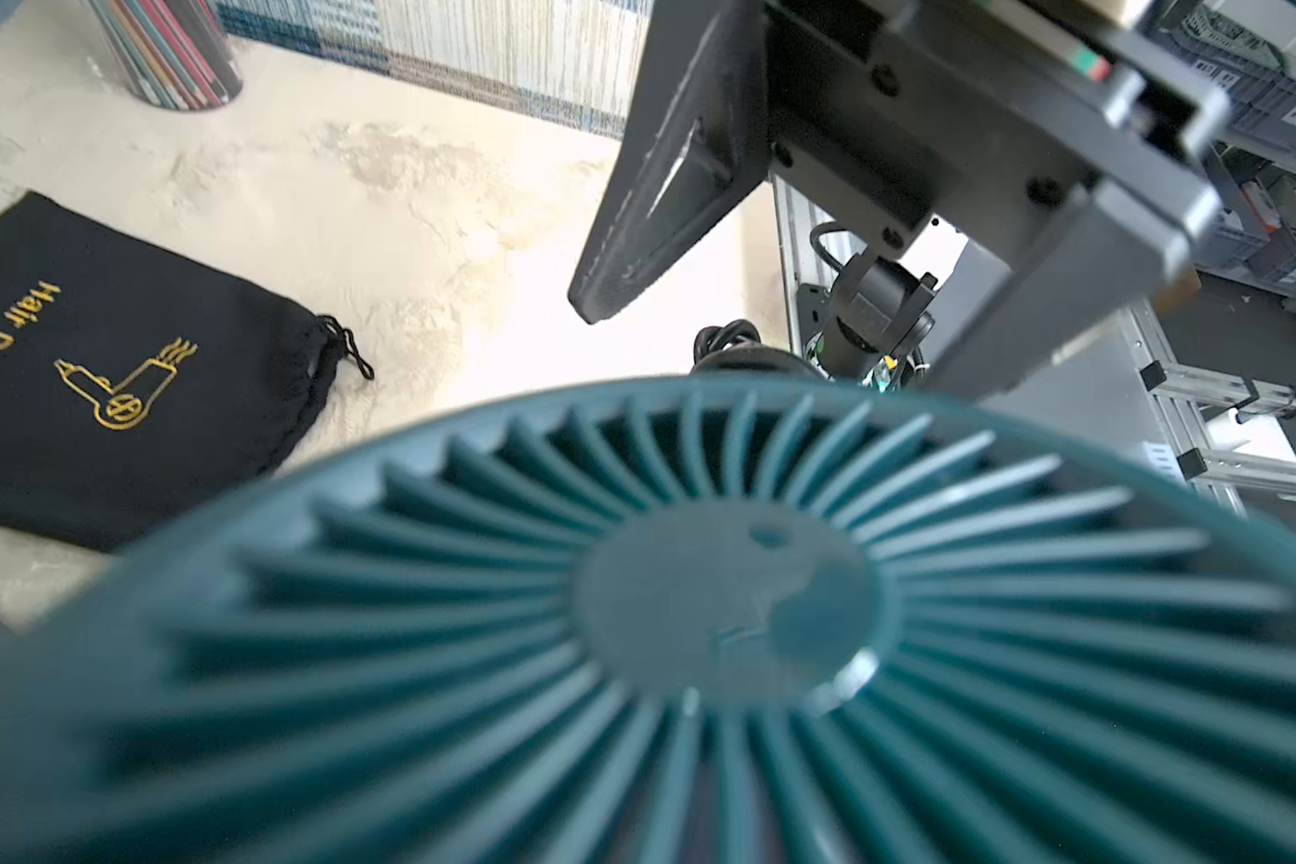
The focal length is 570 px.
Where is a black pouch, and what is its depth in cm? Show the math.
Location: (139, 382)
Edges: (64, 539), (182, 257)
Size in pixels = sqrt((182 - 64)^2 + (539 - 257)^2) = 306 px
Physical size ≈ 20.5 cm
Depth = focal length * physical size / size in pixels = 570 * 20.5 / 306 = 38.2 cm
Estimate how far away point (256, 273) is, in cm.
45.1
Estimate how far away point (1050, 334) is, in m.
0.106
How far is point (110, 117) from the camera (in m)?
0.468
